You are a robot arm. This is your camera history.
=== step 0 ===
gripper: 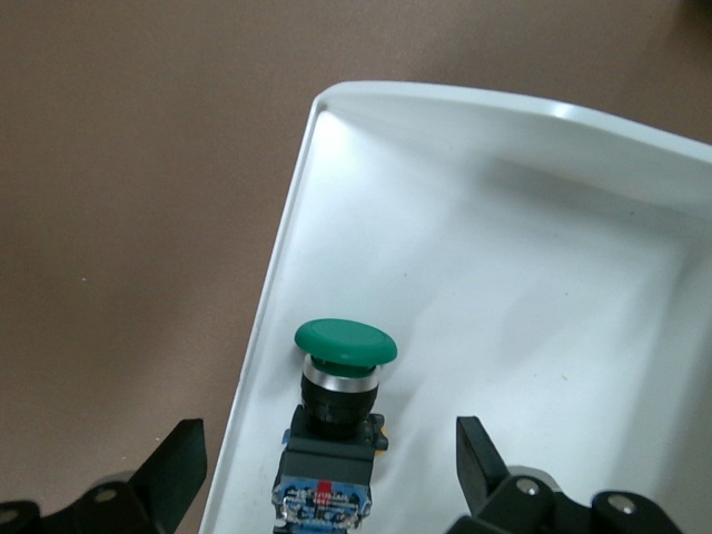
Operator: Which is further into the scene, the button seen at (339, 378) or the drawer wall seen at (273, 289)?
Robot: The drawer wall
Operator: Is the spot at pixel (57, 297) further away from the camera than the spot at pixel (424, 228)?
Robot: Yes
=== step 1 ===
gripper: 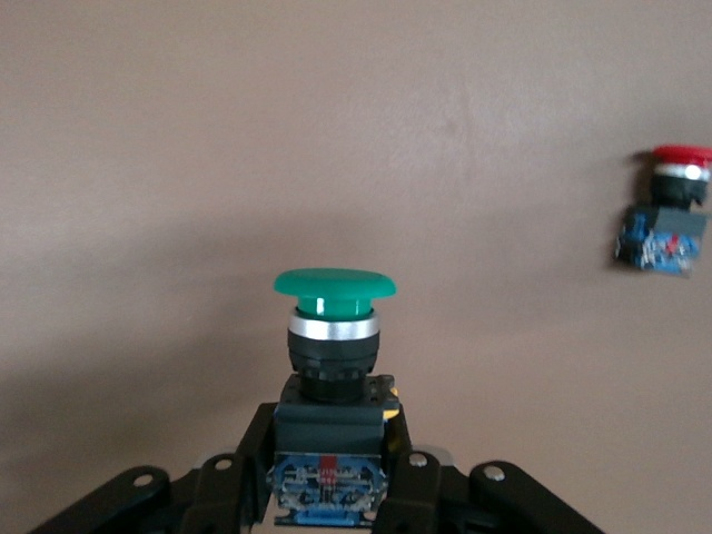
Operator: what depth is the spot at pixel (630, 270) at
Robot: About 0.294 m
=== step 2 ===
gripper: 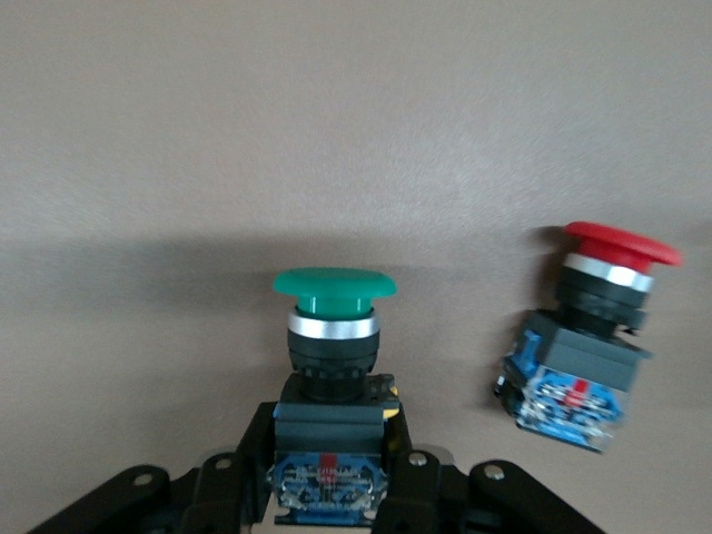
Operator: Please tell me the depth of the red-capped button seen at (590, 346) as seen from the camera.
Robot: About 0.146 m
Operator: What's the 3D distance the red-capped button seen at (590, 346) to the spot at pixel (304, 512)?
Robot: About 0.108 m
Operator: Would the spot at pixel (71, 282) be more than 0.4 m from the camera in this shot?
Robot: No
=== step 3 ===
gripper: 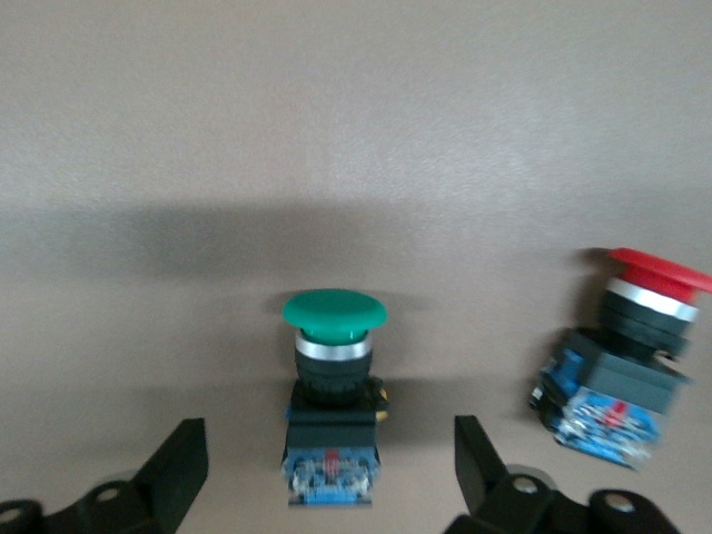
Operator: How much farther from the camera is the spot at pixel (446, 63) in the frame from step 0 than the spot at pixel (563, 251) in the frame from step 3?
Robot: 0.077 m
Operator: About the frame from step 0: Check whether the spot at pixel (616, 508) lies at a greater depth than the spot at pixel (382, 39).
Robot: No
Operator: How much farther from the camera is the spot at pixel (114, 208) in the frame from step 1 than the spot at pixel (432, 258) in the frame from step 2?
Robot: 0.101 m
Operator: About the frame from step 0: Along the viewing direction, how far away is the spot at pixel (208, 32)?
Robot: About 0.246 m
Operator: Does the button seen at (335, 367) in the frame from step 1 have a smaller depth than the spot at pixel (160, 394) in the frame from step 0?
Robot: Yes
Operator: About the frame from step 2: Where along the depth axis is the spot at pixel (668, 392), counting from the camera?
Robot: About 0.178 m
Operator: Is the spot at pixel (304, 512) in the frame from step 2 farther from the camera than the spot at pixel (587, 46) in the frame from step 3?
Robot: No
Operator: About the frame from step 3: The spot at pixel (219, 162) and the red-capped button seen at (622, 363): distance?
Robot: About 0.167 m
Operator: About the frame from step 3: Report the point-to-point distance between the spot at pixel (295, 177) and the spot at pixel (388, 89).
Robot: About 0.049 m
